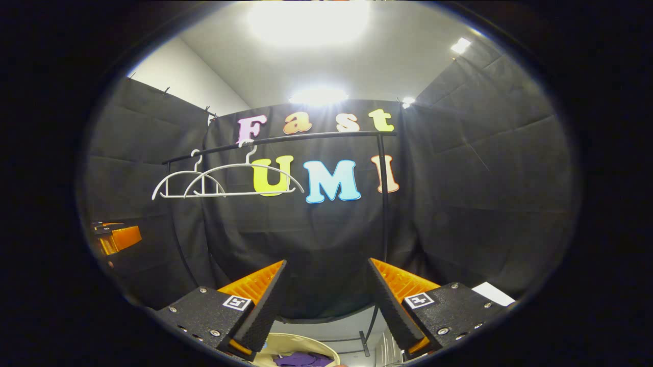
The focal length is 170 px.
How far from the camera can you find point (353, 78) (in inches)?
81.02

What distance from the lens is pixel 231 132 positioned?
3.859 ft

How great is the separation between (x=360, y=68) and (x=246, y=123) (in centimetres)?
196.4

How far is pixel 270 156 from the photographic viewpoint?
3.699 ft

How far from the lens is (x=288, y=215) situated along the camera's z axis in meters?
0.997

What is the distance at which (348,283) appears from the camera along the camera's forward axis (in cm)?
96.9

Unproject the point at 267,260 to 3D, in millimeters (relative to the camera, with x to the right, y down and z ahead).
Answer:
(-402, 548, 933)

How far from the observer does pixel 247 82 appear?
1.914m

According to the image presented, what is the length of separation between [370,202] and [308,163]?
19.66 inches

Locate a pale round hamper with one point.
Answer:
(285, 342)

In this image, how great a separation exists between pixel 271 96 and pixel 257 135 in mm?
1922

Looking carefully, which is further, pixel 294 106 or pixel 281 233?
pixel 294 106

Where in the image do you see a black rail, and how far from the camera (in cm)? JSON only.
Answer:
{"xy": [285, 138], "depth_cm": 46.1}

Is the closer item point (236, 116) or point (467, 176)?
point (467, 176)

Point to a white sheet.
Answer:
(492, 293)

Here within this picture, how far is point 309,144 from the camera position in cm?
113.8

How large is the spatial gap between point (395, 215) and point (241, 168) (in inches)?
45.95

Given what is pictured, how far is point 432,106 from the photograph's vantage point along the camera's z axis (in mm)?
770

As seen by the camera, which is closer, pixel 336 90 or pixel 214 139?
pixel 214 139

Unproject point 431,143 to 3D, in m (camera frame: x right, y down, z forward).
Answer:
(0.654, -0.315, 0.849)
